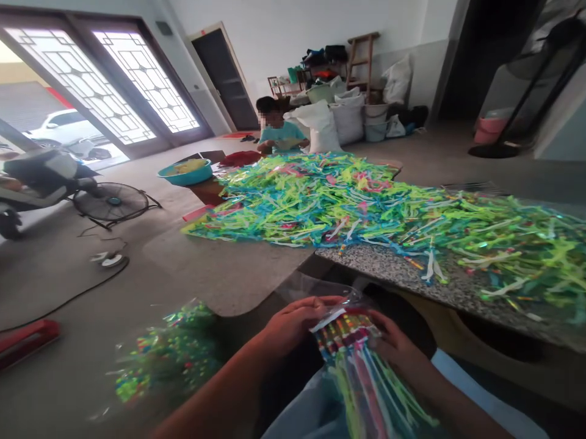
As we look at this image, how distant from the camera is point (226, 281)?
0.60 metres

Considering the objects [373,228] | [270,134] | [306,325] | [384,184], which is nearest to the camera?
[306,325]

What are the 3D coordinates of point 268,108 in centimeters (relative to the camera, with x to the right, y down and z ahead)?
(-17.2, -111.5, 152.5)

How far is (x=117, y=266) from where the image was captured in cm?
164.1

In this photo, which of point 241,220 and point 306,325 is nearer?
point 306,325

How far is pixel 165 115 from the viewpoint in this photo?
4651 mm

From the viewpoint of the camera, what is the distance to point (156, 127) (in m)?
4.67

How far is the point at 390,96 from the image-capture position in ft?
8.36

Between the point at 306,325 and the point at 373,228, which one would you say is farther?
the point at 373,228

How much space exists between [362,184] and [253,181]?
1.852 ft

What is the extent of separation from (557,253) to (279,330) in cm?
64.5

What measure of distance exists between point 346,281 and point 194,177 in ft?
3.75

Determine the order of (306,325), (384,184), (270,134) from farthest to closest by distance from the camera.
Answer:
(270,134) > (384,184) > (306,325)

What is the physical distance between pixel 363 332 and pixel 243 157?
60.79 inches

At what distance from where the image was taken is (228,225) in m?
0.77

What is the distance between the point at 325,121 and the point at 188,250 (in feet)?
8.36

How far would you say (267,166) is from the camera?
1.02m

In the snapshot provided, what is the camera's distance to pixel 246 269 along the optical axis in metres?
0.62

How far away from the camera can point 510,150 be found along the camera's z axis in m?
1.70

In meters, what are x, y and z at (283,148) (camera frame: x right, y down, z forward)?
(-0.065, -0.763, 1.604)

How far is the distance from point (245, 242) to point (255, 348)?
0.47m

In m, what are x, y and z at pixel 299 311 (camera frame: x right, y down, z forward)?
(0.012, 0.198, 0.312)

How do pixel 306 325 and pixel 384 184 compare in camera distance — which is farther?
pixel 384 184
